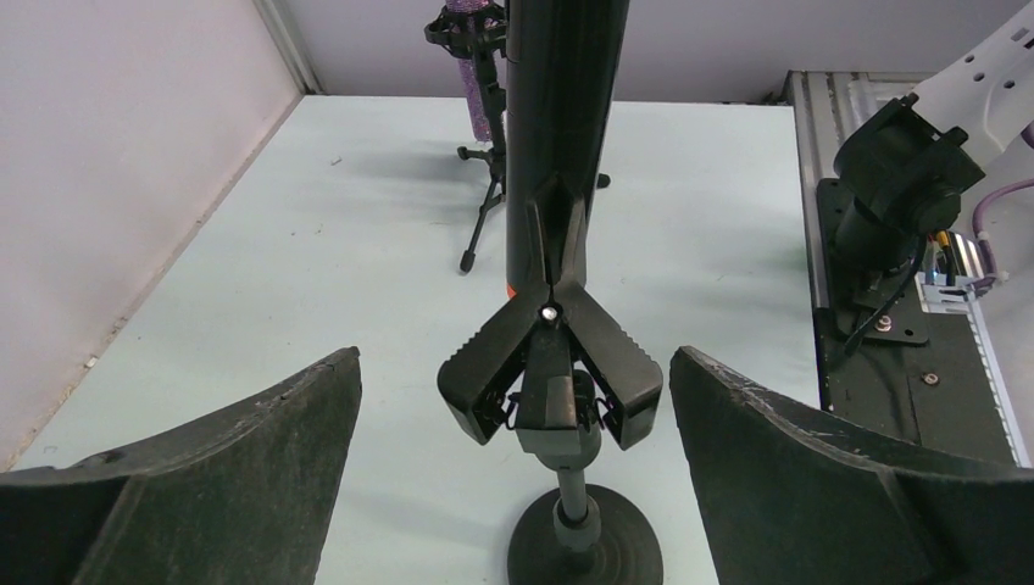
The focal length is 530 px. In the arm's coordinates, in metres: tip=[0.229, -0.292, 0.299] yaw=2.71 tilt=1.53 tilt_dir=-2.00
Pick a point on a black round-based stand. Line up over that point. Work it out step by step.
Black round-based stand: pixel (618, 561)
Where the gripper would land: (515, 360)
Error right in the picture ≈ 0.028 m
Error up in the picture ≈ 0.001 m
Picture right, in the arm's axes = (cos(yaw), sin(yaw)) = (cos(2.71), sin(2.71)) = (-0.908, 0.418)
Picture up, in the arm's axes = (-sin(yaw), cos(yaw)) = (-0.418, -0.908)
Move = error right × picture right + error up × picture up = 0.028 × (-0.908, 0.418) + 0.001 × (-0.418, -0.908) = (-0.026, 0.011) m
Goal = tip + move = (0.229, -0.292) + (-0.026, 0.011) = (0.203, -0.281) m
Distance to move = √((-0.026)² + 0.011²) = 0.028 m
Lined up before moving (within 0.02 m)? 0.028 ≥ 0.02, so no
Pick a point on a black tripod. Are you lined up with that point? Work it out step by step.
Black tripod: pixel (468, 33)
Where the gripper would land: (515, 360)
Error right in the picture ≈ -0.060 m
Error up in the picture ≈ 0.418 m
Picture right, in the arm's axes = (cos(yaw), sin(yaw)) = (cos(2.71), sin(2.71)) = (-0.908, 0.418)
Picture up, in the arm's axes = (-sin(yaw), cos(yaw)) = (-0.418, -0.908)
Move = error right × picture right + error up × picture up = -0.060 × (-0.908, 0.418) + 0.418 × (-0.418, -0.908) = (-0.120, -0.405) m
Goal = tip + move = (0.229, -0.292) + (-0.120, -0.405) = (0.109, -0.697) m
Distance to move = √((-0.120)² + (-0.405)²) = 0.422 m
Lined up (within 0.02 m)? 0.422 ≥ 0.02, so no
